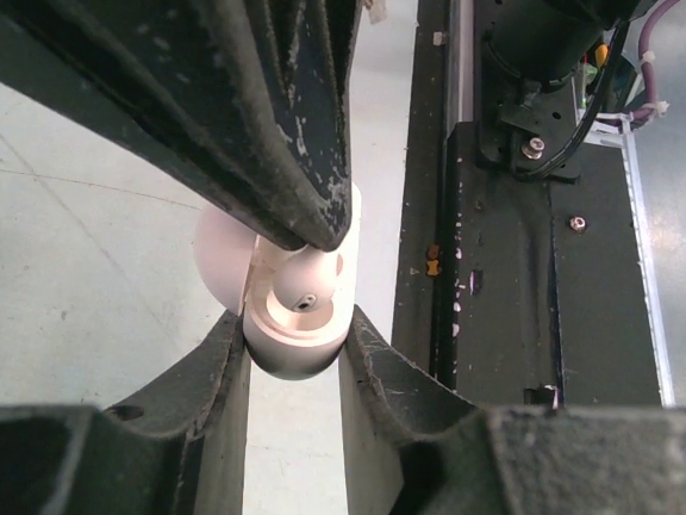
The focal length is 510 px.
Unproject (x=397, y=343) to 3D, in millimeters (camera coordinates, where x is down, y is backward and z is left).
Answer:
(47, -282, -29)

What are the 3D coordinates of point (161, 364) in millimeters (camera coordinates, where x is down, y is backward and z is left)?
(52, -246, 89)

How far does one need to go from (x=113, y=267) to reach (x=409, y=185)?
0.184 meters

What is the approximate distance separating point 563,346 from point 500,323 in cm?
3.7

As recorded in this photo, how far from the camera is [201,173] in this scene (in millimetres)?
66

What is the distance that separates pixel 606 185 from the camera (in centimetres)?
34.7

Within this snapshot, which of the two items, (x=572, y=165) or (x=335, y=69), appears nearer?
(x=335, y=69)

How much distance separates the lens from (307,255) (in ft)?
0.383

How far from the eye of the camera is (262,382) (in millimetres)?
254

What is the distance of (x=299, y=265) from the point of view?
11.5cm

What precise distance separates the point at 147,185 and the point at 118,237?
1.40 inches

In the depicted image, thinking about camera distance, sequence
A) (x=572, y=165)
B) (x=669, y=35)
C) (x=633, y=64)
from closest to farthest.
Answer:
(x=572, y=165) → (x=633, y=64) → (x=669, y=35)

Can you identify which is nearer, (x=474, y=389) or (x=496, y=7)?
(x=474, y=389)

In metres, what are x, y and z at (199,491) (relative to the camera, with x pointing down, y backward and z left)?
(0.033, -0.071, 0.020)

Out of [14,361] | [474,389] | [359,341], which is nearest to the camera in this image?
[359,341]

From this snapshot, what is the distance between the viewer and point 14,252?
0.826 feet

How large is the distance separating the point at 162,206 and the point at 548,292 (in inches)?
8.95

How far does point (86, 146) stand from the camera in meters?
0.284

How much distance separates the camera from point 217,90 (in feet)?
0.157

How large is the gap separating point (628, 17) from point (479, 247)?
0.482 ft

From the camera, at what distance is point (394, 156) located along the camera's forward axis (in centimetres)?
32.8

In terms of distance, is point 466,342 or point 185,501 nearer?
point 185,501

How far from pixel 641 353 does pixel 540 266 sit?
0.073m
